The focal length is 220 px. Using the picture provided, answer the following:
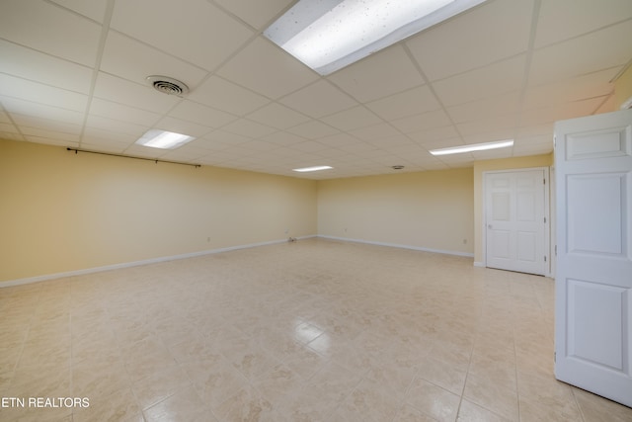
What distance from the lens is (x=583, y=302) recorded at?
5.62 ft

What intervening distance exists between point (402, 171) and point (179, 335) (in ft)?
21.9

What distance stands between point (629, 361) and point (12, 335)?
5696mm

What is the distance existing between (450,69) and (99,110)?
3668 mm

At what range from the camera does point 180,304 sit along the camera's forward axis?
124 inches

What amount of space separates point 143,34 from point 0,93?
2178 mm

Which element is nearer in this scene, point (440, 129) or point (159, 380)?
point (159, 380)

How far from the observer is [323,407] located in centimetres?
157

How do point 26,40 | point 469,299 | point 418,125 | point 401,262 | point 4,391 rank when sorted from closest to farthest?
point 26,40 → point 4,391 → point 418,125 → point 469,299 → point 401,262

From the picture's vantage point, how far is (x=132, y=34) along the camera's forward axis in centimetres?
137

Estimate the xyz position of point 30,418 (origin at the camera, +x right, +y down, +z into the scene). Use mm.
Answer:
(-1988, 1442, 1497)

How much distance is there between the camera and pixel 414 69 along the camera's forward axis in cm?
168

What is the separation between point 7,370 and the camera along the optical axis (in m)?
1.91

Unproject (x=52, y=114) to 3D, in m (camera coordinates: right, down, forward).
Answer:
(-3.21, -1.18, 2.63)

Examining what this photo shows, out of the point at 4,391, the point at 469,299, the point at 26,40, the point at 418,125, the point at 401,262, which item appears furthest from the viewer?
the point at 401,262

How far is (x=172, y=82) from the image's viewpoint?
192 centimetres

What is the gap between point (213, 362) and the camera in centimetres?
204

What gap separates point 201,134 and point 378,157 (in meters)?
3.49

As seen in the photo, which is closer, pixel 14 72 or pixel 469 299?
pixel 14 72

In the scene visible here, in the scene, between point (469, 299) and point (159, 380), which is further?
point (469, 299)

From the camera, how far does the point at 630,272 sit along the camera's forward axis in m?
1.55

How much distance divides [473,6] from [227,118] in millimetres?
2488

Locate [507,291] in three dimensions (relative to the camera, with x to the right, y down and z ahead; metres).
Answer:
(3.30, 1.38, 3.71)
